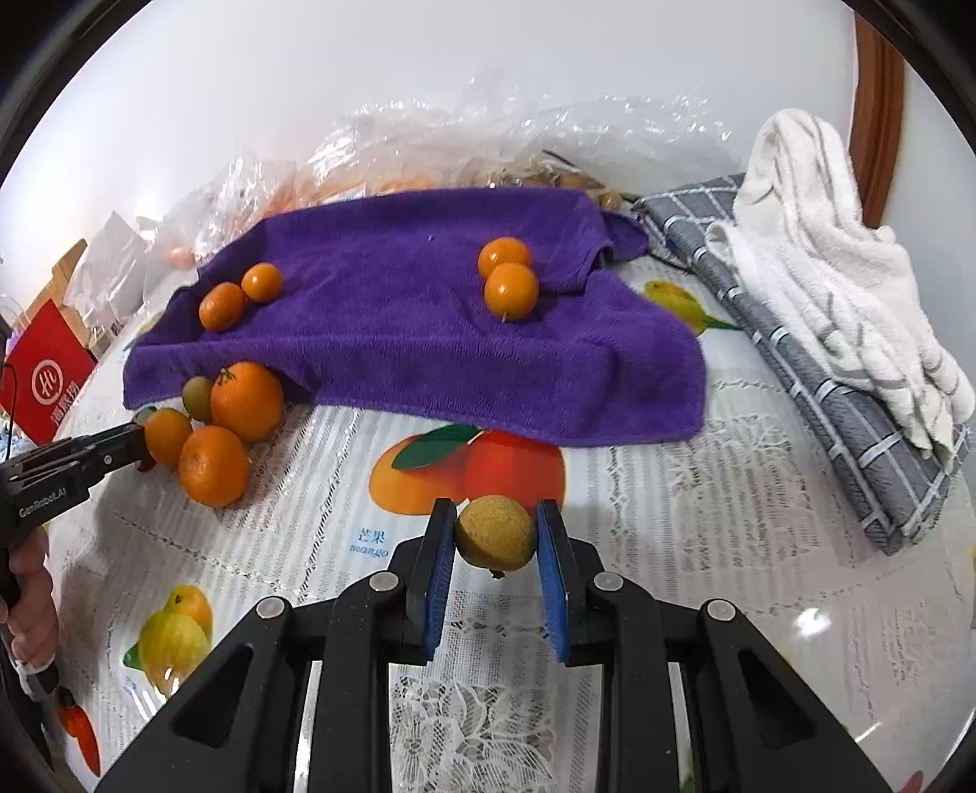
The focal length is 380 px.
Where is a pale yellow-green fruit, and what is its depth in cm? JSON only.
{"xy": [496, 532], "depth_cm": 10.2}
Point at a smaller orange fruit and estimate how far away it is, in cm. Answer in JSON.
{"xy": [513, 285], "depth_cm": 19.1}
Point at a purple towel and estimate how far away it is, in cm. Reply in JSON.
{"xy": [381, 320], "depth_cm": 21.8}
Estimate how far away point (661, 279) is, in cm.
24.3
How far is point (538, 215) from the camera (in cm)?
27.2
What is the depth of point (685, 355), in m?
0.151
